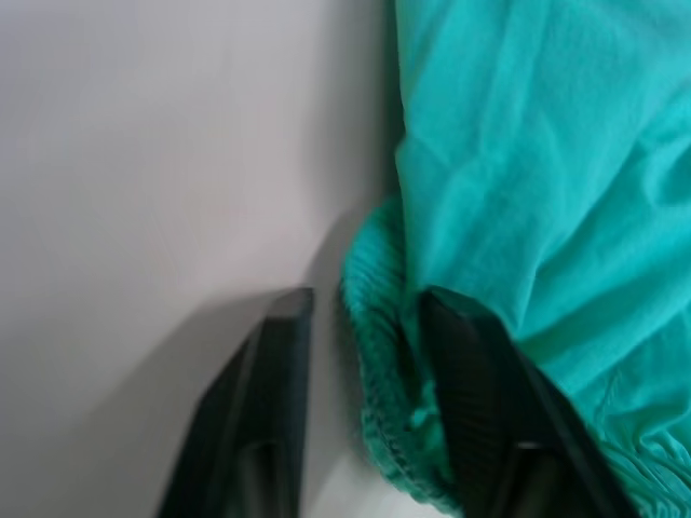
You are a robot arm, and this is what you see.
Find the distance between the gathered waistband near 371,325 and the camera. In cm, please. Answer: 10 centimetres
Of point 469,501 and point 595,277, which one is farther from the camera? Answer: Point 595,277
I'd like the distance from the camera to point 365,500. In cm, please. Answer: 11 centimetres
